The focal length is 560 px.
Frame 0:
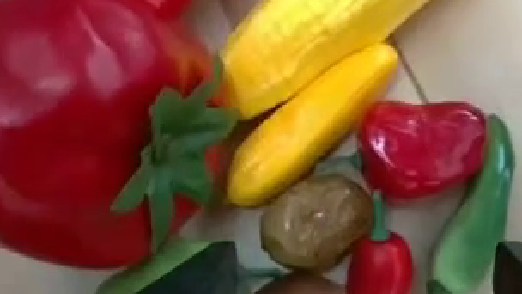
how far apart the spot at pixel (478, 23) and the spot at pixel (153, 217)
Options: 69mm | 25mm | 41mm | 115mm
115mm

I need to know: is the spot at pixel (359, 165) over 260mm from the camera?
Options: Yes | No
No

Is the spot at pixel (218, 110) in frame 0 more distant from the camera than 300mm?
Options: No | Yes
No

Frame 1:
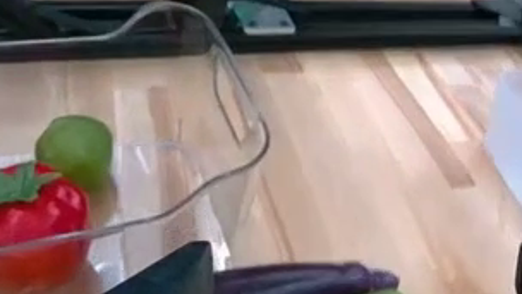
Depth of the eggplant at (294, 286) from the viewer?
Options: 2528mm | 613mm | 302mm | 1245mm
302mm

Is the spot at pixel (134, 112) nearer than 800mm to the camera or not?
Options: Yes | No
Yes

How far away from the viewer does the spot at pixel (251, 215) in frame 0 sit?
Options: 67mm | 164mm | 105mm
164mm

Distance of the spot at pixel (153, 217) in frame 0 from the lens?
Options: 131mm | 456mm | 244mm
131mm

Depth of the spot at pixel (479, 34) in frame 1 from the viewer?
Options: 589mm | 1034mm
589mm

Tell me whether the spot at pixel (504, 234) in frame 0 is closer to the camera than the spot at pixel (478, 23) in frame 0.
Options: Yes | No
Yes

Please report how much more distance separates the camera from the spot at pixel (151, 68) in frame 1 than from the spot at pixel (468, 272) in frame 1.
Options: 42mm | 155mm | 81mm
155mm

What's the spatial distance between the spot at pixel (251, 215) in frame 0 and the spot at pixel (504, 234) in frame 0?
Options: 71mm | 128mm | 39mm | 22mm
71mm

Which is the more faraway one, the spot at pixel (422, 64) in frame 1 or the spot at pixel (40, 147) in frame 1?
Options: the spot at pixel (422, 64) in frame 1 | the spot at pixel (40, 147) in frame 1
the spot at pixel (422, 64) in frame 1

